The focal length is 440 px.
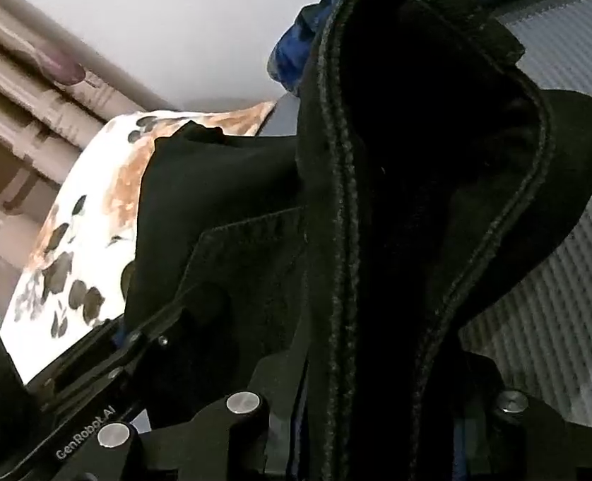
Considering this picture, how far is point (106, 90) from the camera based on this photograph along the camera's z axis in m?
0.890

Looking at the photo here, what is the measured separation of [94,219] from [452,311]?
65.9 cm

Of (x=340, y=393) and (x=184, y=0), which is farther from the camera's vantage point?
(x=184, y=0)

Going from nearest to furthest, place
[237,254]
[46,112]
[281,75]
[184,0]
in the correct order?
[237,254] → [281,75] → [184,0] → [46,112]

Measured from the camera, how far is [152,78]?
0.895 meters

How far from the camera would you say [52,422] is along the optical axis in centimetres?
14.7

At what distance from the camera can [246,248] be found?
0.206 meters

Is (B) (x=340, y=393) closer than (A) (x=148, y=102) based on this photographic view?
Yes

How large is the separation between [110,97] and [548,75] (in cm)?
92.7

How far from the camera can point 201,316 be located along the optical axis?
0.201m

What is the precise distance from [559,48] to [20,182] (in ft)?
3.443

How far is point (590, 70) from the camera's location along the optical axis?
0.190 metres

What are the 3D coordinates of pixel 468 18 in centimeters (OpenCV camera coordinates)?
(3.9, -5.3, 8.6)

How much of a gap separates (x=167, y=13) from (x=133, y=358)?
26.42 inches

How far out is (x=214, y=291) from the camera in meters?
0.207

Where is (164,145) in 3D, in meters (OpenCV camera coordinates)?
(-0.087, -0.059, 0.268)

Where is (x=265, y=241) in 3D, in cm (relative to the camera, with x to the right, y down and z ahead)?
(-1.4, 0.0, 20.2)

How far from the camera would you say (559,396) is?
141 millimetres

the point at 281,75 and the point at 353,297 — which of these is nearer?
the point at 353,297

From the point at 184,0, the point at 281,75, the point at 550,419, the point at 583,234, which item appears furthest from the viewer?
the point at 184,0

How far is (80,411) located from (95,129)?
0.881 m

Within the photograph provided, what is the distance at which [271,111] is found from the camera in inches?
23.87

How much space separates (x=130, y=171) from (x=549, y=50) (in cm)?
59.8
